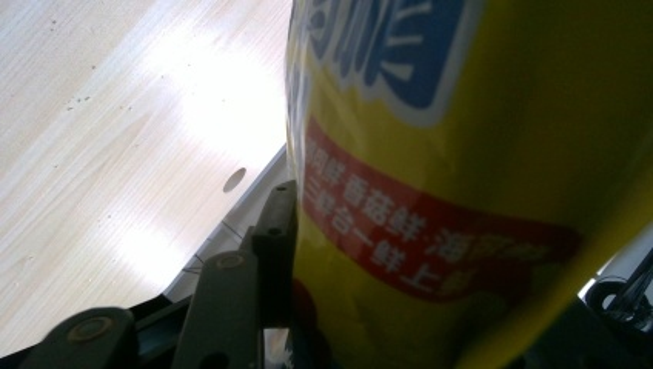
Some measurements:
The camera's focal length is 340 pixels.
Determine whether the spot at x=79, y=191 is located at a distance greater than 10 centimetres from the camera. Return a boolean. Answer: true
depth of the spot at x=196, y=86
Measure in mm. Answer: It's 304 millimetres away.
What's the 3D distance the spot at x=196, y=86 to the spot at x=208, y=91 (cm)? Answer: I'd say 2 centimetres.
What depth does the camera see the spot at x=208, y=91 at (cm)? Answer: Around 32 centimetres.
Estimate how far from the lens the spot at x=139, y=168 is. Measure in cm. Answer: Its depth is about 32 centimetres.
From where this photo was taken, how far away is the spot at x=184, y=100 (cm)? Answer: About 30 centimetres from the camera.
